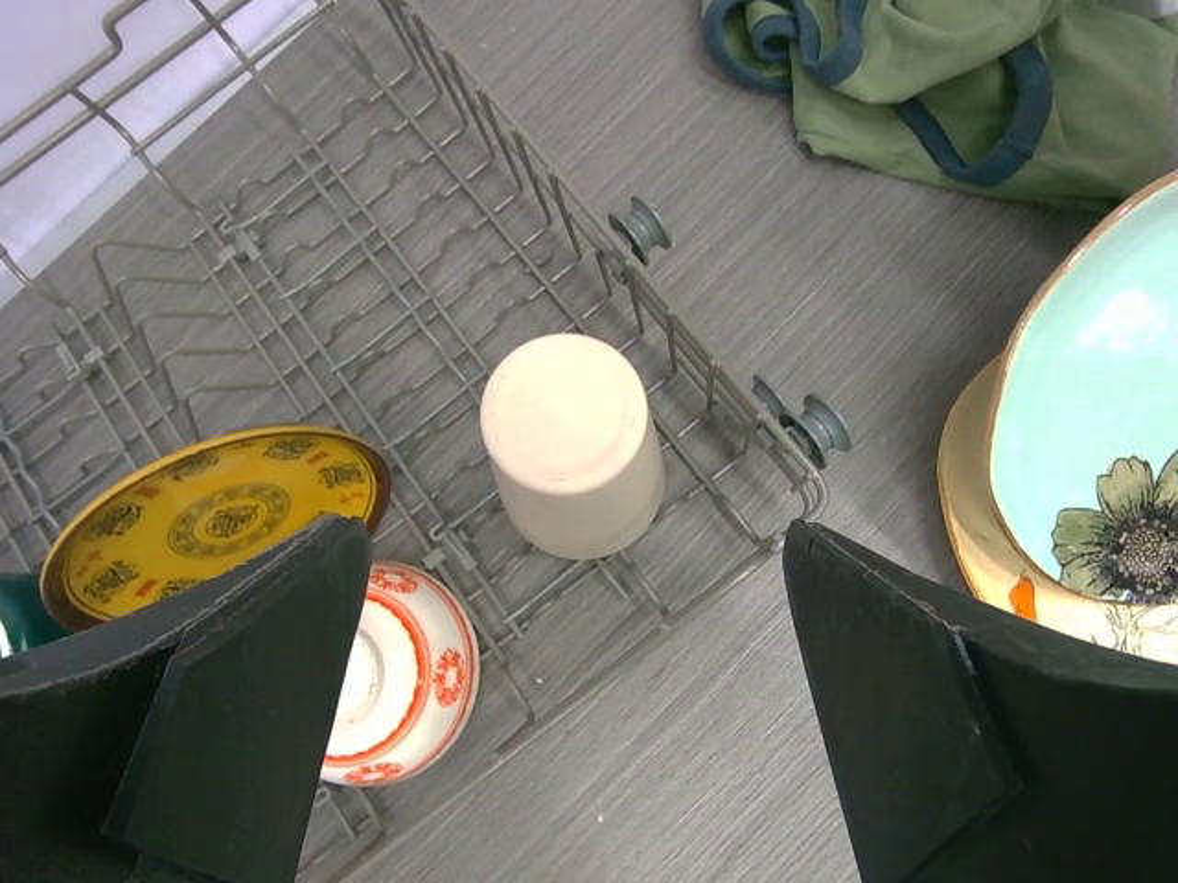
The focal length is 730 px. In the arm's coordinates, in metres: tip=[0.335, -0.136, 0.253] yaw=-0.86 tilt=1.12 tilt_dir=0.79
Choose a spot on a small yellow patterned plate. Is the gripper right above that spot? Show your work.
Small yellow patterned plate: pixel (227, 497)
Spot straight below the gripper: (652, 585)
Offset right in the image ≈ -0.185 m
Offset up in the image ≈ 0.038 m
Image right, in the arm's axes = (cos(yaw), sin(yaw)) = (cos(-0.86), sin(-0.86)) = (0.652, -0.758)
Image up, in the arm's axes = (-sin(yaw), cos(yaw)) = (0.758, 0.652)
Move = offset right × image right + offset up × image up = -0.185 × (0.652, -0.758) + 0.038 × (0.758, 0.652) = (-0.092, 0.165) m
Target = tip + move = (0.335, -0.136) + (-0.092, 0.165) = (0.243, 0.029) m
Length of the move = √((-0.092)² + 0.165²) = 0.189 m
Lined up (within 0.02 m)? 0.189 ≥ 0.02, so no
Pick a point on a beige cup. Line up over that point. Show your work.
Beige cup: pixel (571, 440)
Spot straight below the gripper: (652, 585)
Offset right in the image ≈ -0.018 m
Offset up in the image ≈ 0.045 m
Image right, in the arm's axes = (cos(yaw), sin(yaw)) = (cos(-0.86), sin(-0.86)) = (0.652, -0.758)
Image up, in the arm's axes = (-sin(yaw), cos(yaw)) = (0.758, 0.652)
Move = offset right × image right + offset up × image up = -0.018 × (0.652, -0.758) + 0.045 × (0.758, 0.652) = (0.022, 0.043) m
Target = tip + move = (0.335, -0.136) + (0.022, 0.043) = (0.357, -0.093) m
Length of the move = √(0.022² + 0.043²) = 0.048 m
Lined up to begin with (within 0.02 m)? 0.048 ≥ 0.02, so no
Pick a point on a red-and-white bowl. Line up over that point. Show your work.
Red-and-white bowl: pixel (411, 681)
Spot straight below the gripper: (652, 585)
Offset right in the image ≈ -0.109 m
Offset up in the image ≈ -0.044 m
Image right, in the arm's axes = (cos(yaw), sin(yaw)) = (cos(-0.86), sin(-0.86)) = (0.652, -0.758)
Image up, in the arm's axes = (-sin(yaw), cos(yaw)) = (0.758, 0.652)
Move = offset right × image right + offset up × image up = -0.109 × (0.652, -0.758) + (-0.044) × (0.758, 0.652) = (-0.104, 0.054) m
Target = tip + move = (0.335, -0.136) + (-0.104, 0.054) = (0.231, -0.082) m
Length of the move = √((-0.104)² + 0.054²) = 0.117 m
Lined up to begin with (within 0.02 m)? 0.117 ≥ 0.02, so no
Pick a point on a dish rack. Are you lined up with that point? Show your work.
Dish rack: pixel (358, 238)
Spot straight below the gripper: (652, 585)
Offset right in the image ≈ -0.168 m
Offset up in the image ≈ 0.204 m
Image right, in the arm's axes = (cos(yaw), sin(yaw)) = (cos(-0.86), sin(-0.86)) = (0.652, -0.758)
Image up, in the arm's axes = (-sin(yaw), cos(yaw)) = (0.758, 0.652)
Move = offset right × image right + offset up × image up = -0.168 × (0.652, -0.758) + 0.204 × (0.758, 0.652) = (0.045, 0.260) m
Target = tip + move = (0.335, -0.136) + (0.045, 0.260) = (0.380, 0.124) m
Length of the move = √(0.045² + 0.260²) = 0.264 m
Lined up (within 0.02 m)? 0.264 ≥ 0.02, so no
